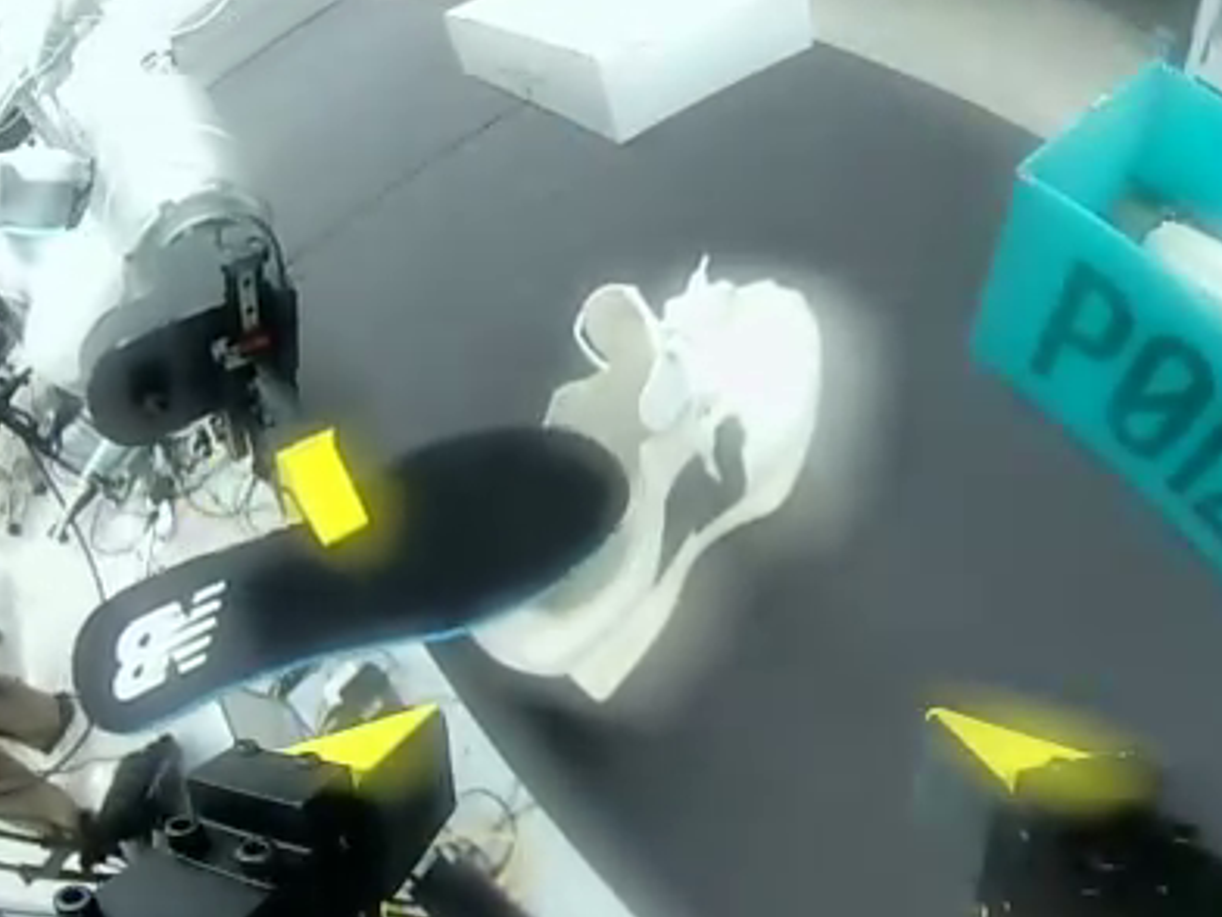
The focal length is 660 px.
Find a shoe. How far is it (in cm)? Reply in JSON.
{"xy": [702, 388], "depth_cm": 33.4}
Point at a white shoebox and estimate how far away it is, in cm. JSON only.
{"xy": [621, 35], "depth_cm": 52.9}
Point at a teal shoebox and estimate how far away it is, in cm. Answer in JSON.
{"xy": [1064, 310], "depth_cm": 33.2}
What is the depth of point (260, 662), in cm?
18.7
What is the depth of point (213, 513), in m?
1.424
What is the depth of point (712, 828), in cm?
32.2
